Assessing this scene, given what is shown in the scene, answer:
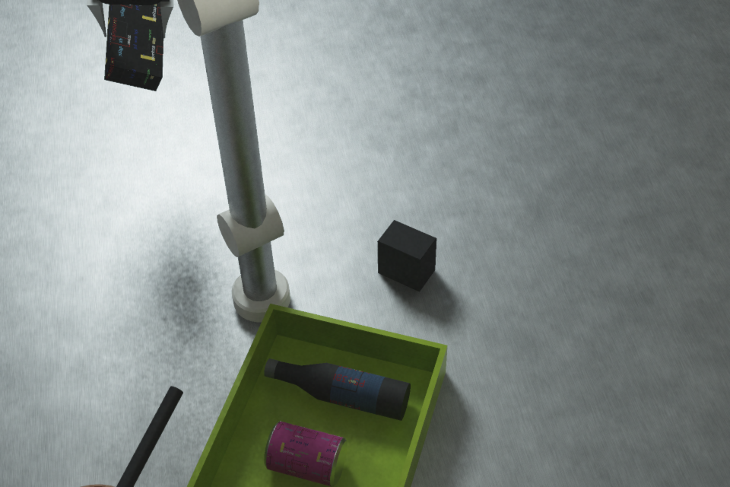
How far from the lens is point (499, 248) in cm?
189.7

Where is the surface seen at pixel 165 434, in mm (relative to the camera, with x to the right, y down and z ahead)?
(-315, 301, 1661)

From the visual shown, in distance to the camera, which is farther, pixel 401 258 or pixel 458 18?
pixel 458 18

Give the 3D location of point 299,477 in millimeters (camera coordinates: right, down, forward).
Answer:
(-97, 349, 1573)

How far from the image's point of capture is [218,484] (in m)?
1.599

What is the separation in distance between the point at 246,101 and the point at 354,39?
88.2 centimetres

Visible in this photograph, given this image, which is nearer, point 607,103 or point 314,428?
point 314,428

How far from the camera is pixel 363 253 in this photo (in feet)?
6.218

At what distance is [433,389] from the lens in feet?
5.306

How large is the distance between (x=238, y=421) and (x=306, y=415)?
108 millimetres

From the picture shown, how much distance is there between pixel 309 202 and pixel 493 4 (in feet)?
2.339

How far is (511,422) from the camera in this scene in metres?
1.662

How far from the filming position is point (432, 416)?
1.672 meters

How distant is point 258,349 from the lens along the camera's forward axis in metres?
1.688

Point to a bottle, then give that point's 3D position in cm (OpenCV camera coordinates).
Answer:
[345,386], at (-3.0, 22.3, 164.2)

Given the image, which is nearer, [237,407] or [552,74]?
[237,407]

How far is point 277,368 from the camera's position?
1.682 meters

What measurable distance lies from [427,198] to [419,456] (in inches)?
21.59
